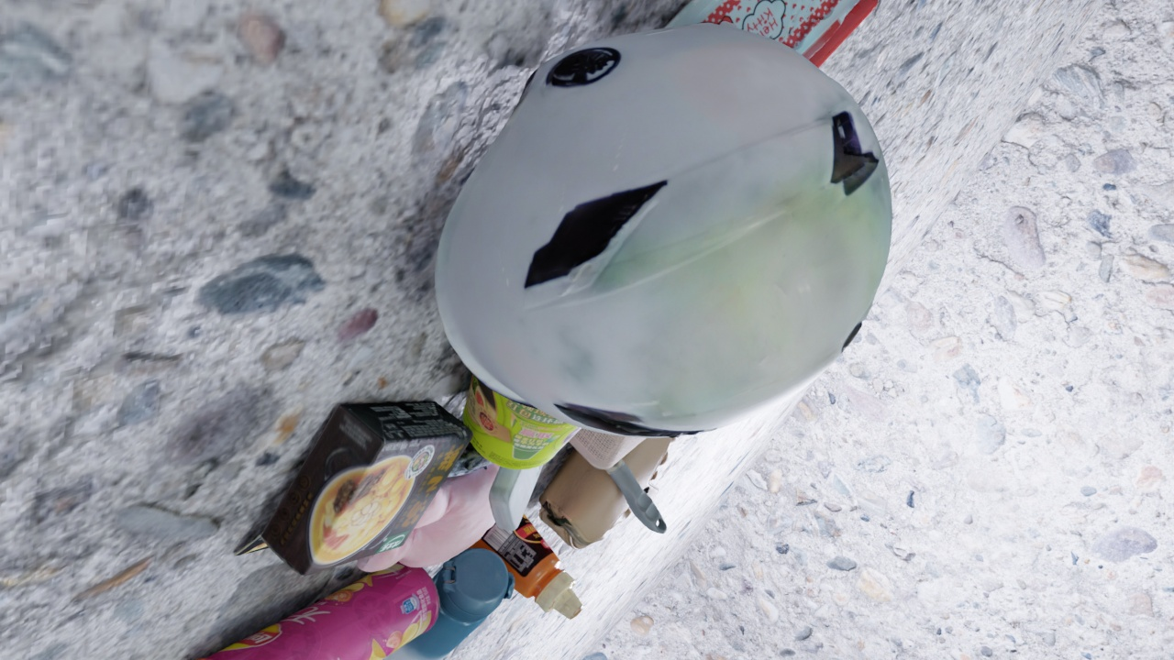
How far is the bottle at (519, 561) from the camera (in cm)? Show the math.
Endpoints: (492, 526), (581, 610)
Real span ≈ 11.7 cm
Apparent span = sqrt((581 - 492)^2 + (610 - 526)^2) = 122 px
Focal length ≈ 840 px
Distance = focal length * real span / apparent span = 840 * 11.7 / 122 = 80.6 cm
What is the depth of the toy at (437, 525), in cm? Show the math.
Endpoints: (374, 571), (493, 464)
Real span ≈ 13.2 cm
Apparent span = sqrt((493 - 374)^2 + (571 - 464)^2) = 160 px
Distance = focal length * real span / apparent span = 840 * 13.2 / 160 = 69.3 cm
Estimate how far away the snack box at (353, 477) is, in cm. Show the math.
Endpoints: (421, 400), (301, 574)
Real span ≈ 14.1 cm
Apparent span = sqrt((421 - 301)^2 + (574 - 400)^2) = 211 px
Distance = focal length * real span / apparent span = 840 * 14.1 / 211 = 56.1 cm
